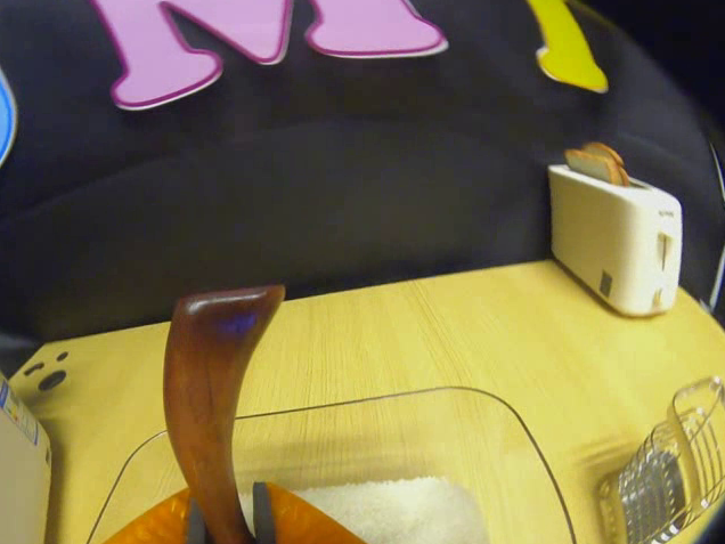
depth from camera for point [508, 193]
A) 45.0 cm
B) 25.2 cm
A

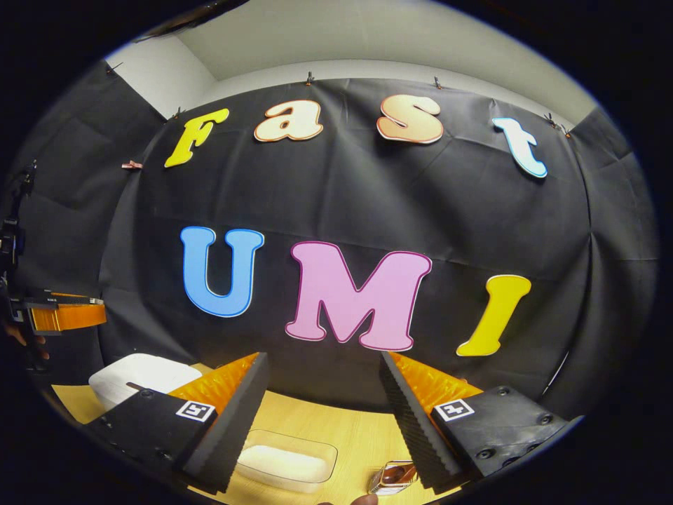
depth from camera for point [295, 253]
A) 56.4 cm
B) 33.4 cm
A

